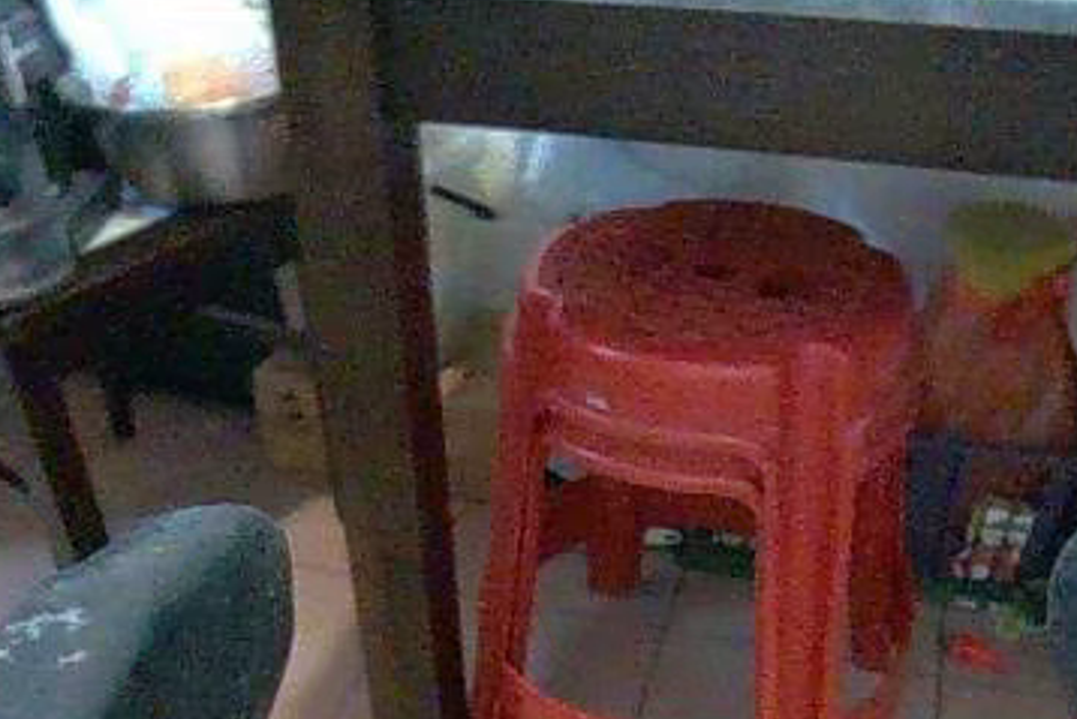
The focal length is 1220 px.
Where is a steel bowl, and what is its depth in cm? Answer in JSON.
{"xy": [188, 151], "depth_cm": 105.3}
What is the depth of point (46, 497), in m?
1.036
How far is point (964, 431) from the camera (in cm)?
119.8
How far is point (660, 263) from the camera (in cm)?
90.5
